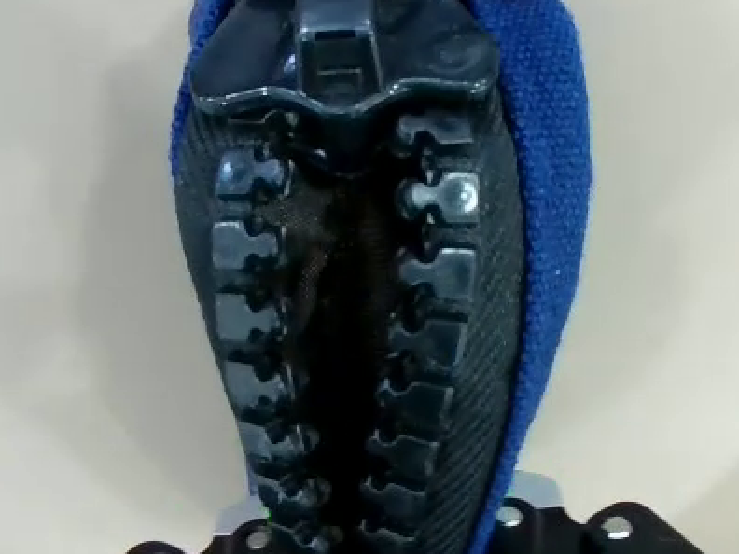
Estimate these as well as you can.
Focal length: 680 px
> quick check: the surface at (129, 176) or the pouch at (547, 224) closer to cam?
The pouch at (547, 224).
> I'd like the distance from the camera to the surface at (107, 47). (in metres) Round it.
0.15m.
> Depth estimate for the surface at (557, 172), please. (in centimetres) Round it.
7cm.
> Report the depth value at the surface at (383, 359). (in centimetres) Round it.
7cm.
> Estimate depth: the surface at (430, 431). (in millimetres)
71mm.
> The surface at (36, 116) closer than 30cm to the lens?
Yes.
